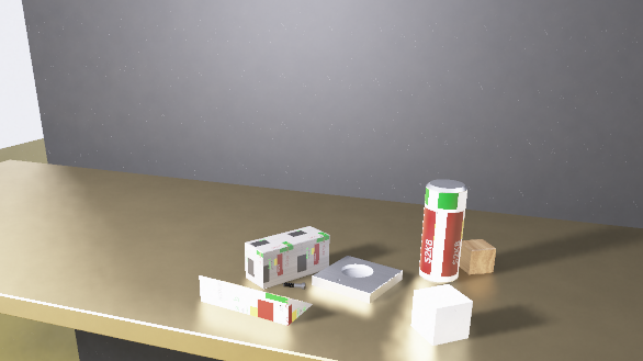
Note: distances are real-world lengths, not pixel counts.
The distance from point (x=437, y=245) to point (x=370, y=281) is 100 mm.
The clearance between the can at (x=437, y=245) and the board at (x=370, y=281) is 26 mm.
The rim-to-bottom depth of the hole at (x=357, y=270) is 5 mm.
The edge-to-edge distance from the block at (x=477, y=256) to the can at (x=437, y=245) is 18 mm.
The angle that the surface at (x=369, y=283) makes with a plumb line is 89 deg.
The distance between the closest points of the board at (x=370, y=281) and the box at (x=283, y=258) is 11 mm.
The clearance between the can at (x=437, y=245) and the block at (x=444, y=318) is 94 mm.
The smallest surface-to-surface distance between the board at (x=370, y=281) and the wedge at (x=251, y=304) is 43 mm.
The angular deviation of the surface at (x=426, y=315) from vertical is 0 deg.
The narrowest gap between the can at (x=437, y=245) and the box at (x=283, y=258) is 127 mm.
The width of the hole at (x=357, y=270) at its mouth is 44 mm.
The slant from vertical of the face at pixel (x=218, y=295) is 0 deg.
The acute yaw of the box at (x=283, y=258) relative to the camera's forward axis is 51 deg.
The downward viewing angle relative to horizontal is 15 deg.
